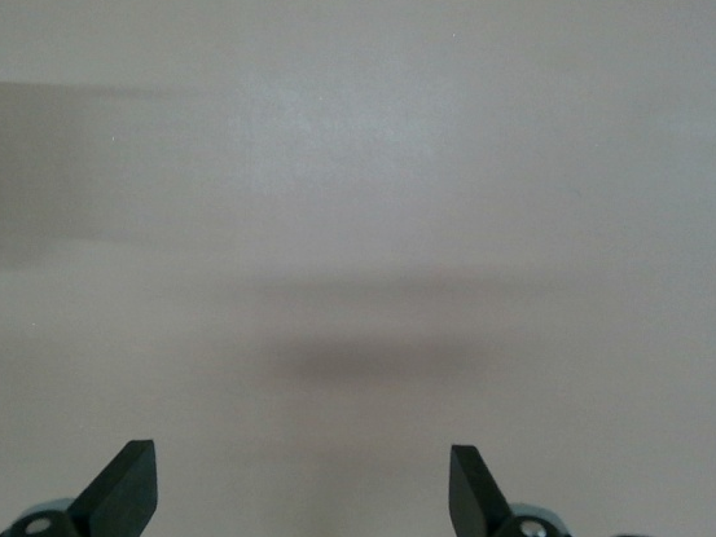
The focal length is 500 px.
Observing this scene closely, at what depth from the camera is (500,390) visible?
0.606 meters

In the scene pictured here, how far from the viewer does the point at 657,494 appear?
0.628 m

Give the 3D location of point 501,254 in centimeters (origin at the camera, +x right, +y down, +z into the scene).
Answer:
(16.5, -1.6, 58.4)

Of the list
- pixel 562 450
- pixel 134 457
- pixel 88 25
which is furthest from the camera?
pixel 562 450

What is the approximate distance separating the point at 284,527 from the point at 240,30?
0.599 meters

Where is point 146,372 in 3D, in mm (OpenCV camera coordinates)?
(-257, 126, 599)

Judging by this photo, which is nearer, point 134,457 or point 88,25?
point 134,457

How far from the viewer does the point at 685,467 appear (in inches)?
24.54

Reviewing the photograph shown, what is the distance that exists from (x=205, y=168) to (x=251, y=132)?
68 millimetres

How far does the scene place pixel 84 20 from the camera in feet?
1.779

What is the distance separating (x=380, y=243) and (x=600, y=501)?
42.6 centimetres

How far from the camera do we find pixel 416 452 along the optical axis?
616 millimetres

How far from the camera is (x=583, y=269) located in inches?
23.12

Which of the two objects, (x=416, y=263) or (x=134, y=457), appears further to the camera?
(x=416, y=263)

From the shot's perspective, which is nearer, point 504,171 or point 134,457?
point 134,457

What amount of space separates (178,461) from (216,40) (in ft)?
1.650

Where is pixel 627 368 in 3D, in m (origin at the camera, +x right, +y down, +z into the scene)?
(0.321, 0.119, 0.604)

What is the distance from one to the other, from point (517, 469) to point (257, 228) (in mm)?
432

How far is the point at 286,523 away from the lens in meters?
0.628

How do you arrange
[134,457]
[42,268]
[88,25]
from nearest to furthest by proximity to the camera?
[134,457] → [88,25] → [42,268]

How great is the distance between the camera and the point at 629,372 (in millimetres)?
605

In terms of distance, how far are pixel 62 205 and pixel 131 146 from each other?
0.108 metres

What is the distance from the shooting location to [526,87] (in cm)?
55.8
